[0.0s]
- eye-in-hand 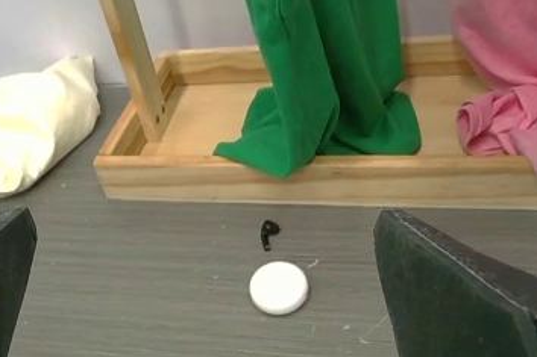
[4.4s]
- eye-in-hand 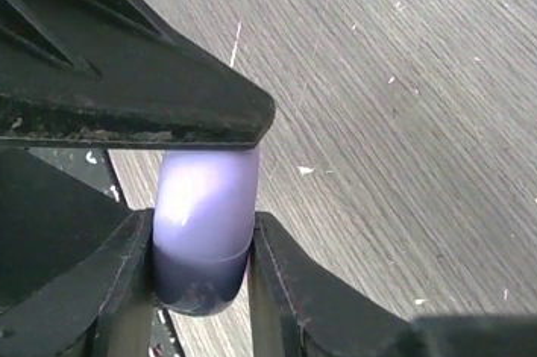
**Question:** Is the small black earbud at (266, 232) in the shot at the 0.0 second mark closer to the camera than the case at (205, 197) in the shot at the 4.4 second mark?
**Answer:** No.

